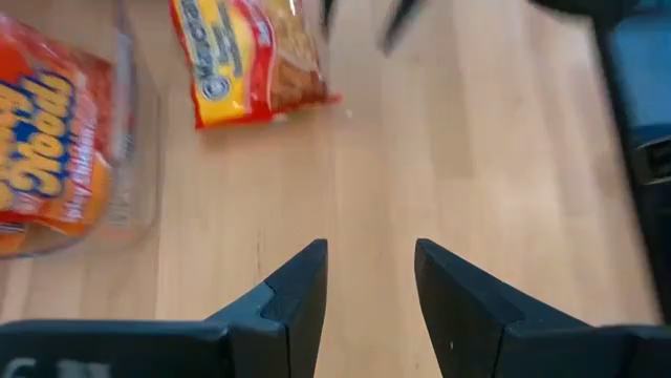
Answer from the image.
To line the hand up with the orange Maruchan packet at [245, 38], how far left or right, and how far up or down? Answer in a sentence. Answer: Move 8.6 cm to the left and 7.9 cm up to align with the orange Maruchan packet at [245, 38].
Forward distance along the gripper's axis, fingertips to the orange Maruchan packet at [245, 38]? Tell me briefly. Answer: Estimated 20.3 cm.
